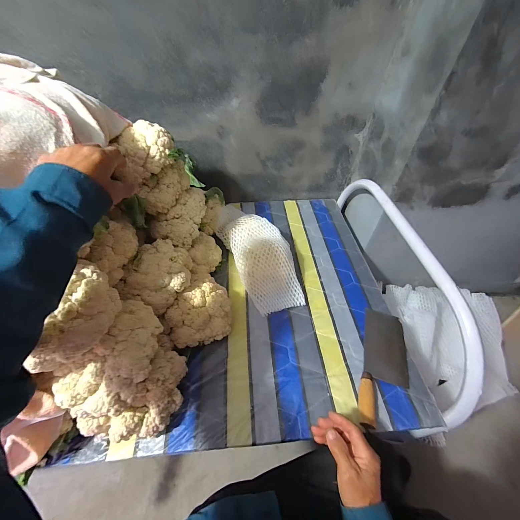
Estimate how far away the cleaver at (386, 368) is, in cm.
55.3
